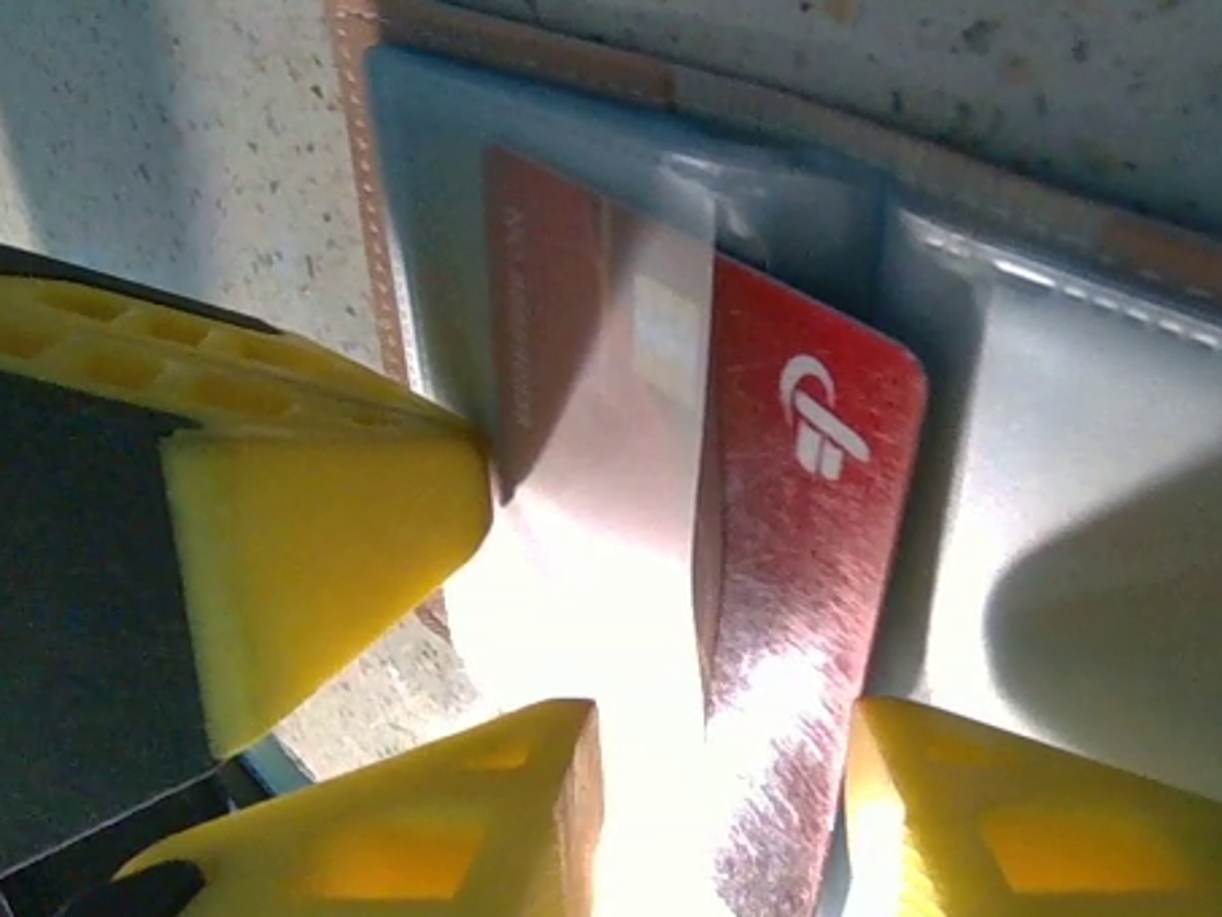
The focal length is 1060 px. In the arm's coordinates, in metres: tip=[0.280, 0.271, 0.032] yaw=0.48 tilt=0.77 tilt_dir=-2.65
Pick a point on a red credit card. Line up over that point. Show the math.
Red credit card: at (816, 395)
Going straight down, the gripper lands at: (806, 684)
Offset right in the picture ≈ 0.001 m
Offset up in the picture ≈ 0.032 m
Picture right, in the arm's axes = (cos(yaw), sin(yaw)) = (cos(0.48), sin(0.48)) = (0.887, 0.462)
Picture up, in the arm's axes = (-sin(yaw), cos(yaw)) = (-0.462, 0.887)
Move = offset right * picture right + offset up * picture up = 0.001 * (0.887, 0.462) + 0.032 * (-0.462, 0.887) = (-0.014, 0.029) m
New position = tip + move = (0.280, 0.271) + (-0.014, 0.029) = (0.266, 0.300) m
Distance to move = sqrt((-0.014)^2 + 0.029^2) = 0.032 m
Lined up before moving (within 0.02 m)? 0.032 >= 0.02, so no
